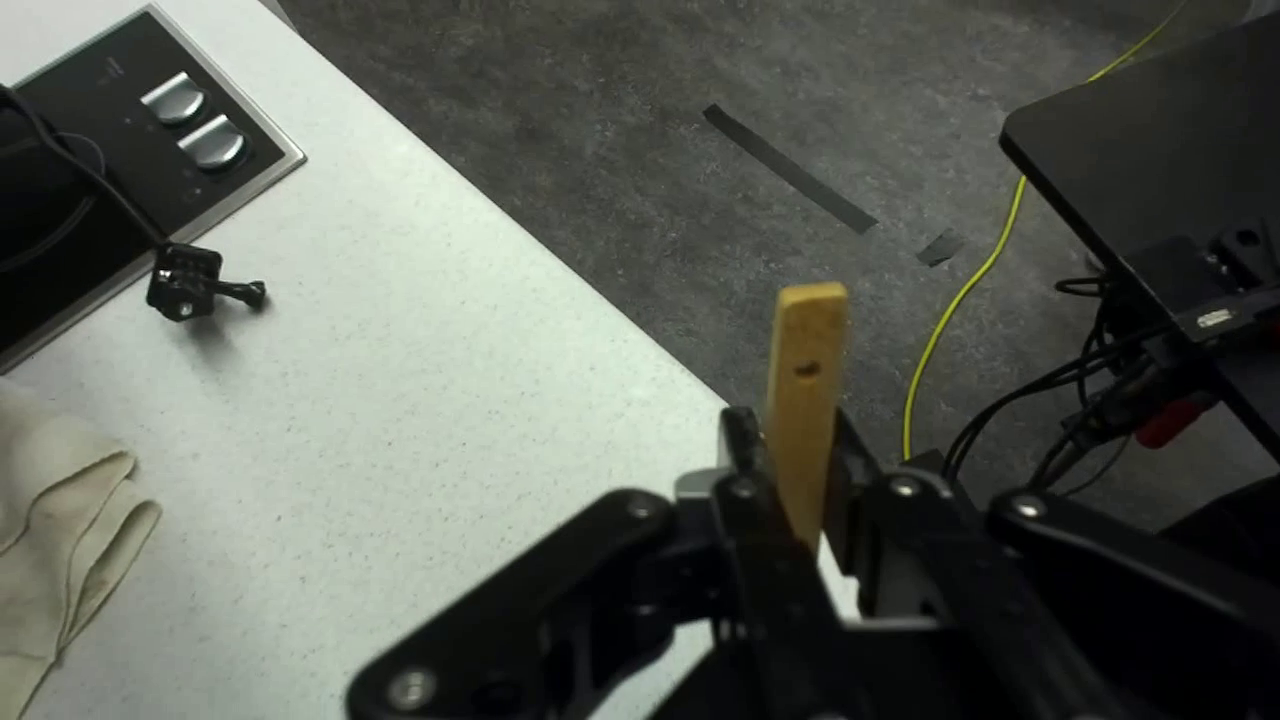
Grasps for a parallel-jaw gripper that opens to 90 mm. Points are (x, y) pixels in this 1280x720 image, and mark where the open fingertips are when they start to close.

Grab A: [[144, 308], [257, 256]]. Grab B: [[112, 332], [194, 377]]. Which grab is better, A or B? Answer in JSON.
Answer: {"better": "A", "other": "misses"}

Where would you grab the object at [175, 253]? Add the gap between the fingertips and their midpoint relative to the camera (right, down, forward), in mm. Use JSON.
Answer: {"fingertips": [[155, 318], [248, 276]], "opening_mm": 62, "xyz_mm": [-279, -40, 466]}

